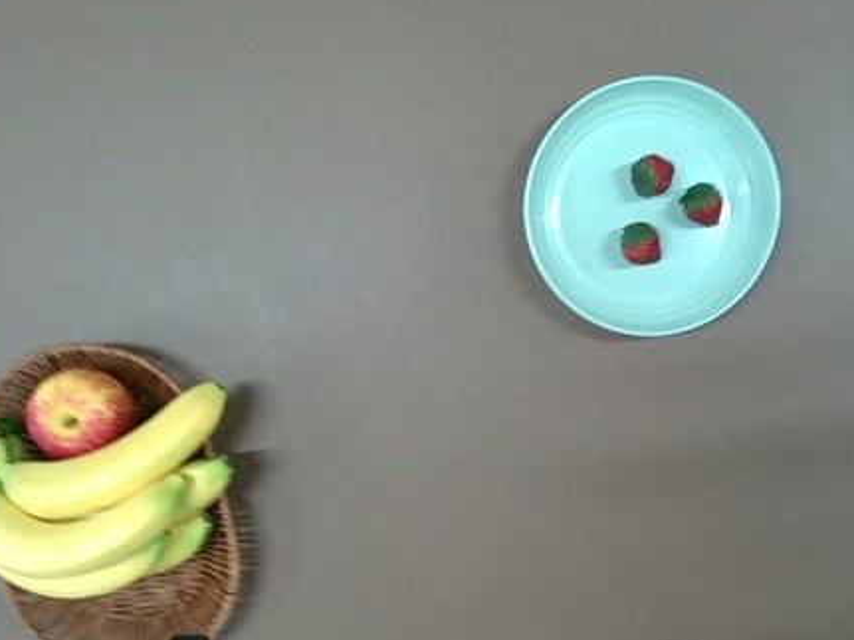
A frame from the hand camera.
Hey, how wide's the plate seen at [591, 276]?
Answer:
Approx. 20.0 cm
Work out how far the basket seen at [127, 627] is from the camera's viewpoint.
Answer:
Approx. 65.2 cm
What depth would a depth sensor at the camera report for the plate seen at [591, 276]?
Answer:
Approx. 61.8 cm
